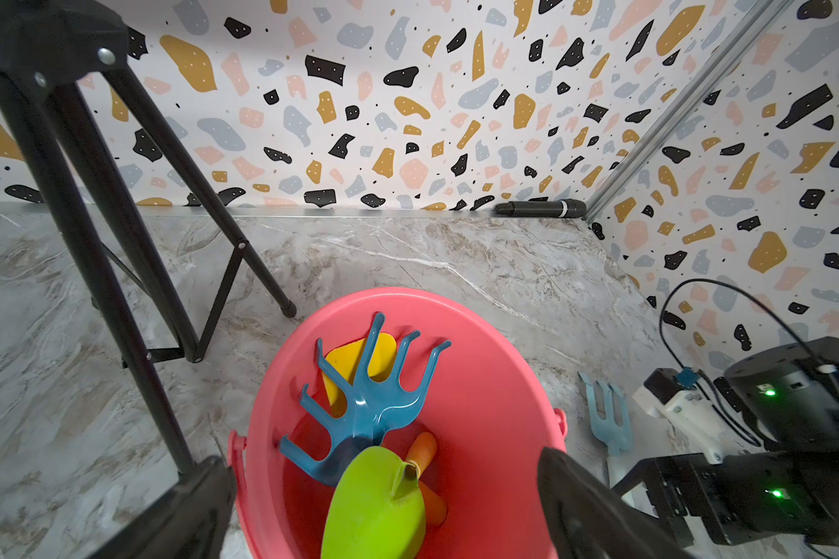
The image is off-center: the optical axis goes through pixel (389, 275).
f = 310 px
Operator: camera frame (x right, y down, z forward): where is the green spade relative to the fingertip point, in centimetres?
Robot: (-0.6, 8.5, 11.2)
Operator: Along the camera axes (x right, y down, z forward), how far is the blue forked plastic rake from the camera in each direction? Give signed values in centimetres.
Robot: (-0.2, 9.7, 27.6)
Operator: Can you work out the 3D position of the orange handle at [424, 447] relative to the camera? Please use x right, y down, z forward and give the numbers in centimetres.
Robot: (4.0, 15.5, 33.3)
